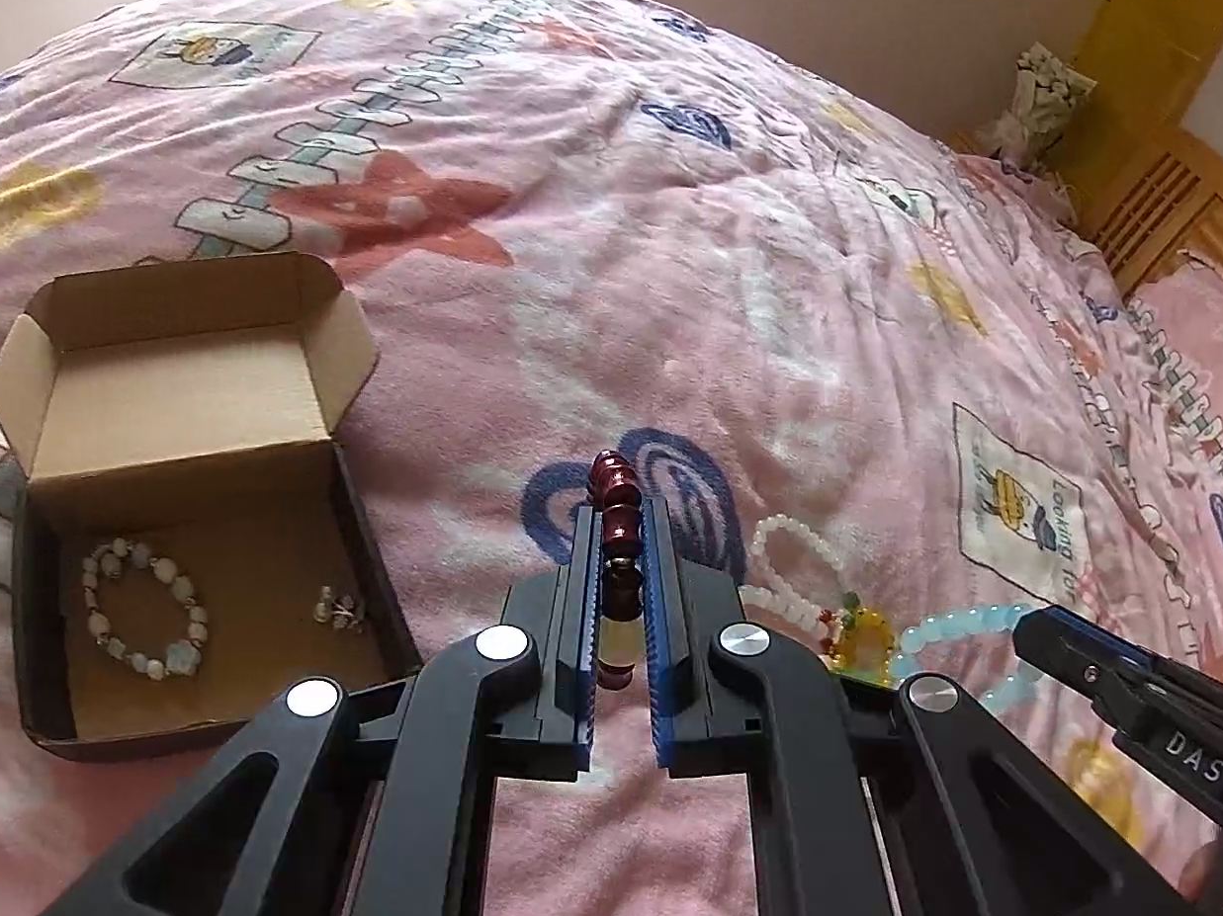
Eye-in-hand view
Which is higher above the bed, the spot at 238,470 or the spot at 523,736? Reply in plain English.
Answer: The one that's higher is the spot at 523,736.
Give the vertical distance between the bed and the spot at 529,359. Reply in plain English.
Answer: Relative to the bed, the height of the spot at 529,359 is 0.0 cm.
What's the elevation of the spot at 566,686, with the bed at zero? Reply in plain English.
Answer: The spot at 566,686 is 16.5 cm above the bed.
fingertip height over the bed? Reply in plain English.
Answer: The tool tip's height over the bed is 13.1 cm.
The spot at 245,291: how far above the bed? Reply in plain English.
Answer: Relative to the bed, the height of the spot at 245,291 is 1.9 cm.
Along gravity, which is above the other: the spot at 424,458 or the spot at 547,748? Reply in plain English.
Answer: Of the spot at 424,458 and the spot at 547,748, the spot at 547,748 is higher.
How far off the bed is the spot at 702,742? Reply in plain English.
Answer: The spot at 702,742 is 17.3 cm above the bed.
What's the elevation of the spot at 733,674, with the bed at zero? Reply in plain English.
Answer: The spot at 733,674 is 17.3 cm above the bed.
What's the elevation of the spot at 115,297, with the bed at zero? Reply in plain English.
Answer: The spot at 115,297 is 2.7 cm above the bed.
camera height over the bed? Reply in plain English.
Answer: The lens's height over the bed is 24.3 cm.
